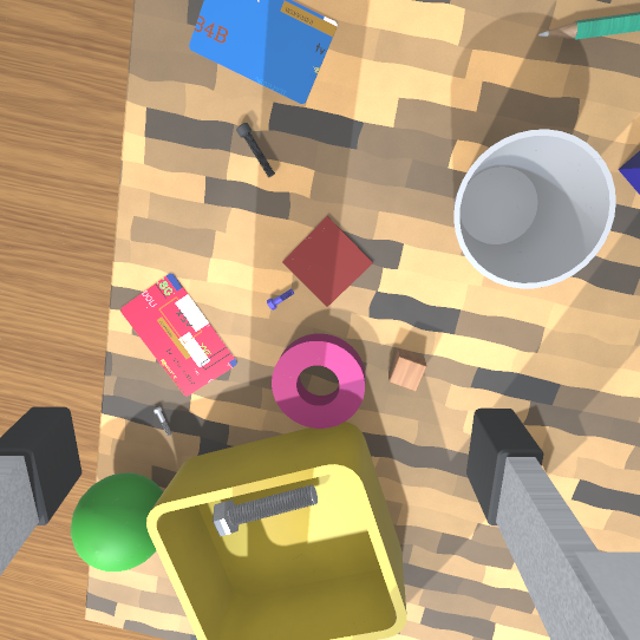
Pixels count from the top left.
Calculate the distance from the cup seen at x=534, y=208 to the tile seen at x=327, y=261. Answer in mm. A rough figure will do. It comes to 144 mm.
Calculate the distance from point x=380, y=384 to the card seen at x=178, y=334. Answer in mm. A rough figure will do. It comes to 161 mm.
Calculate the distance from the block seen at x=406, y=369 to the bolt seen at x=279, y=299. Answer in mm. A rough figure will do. It comes to 105 mm.
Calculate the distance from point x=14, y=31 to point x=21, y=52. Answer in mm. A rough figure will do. It comes to 44 mm.
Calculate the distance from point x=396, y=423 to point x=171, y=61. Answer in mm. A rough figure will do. It comes to 304 mm.
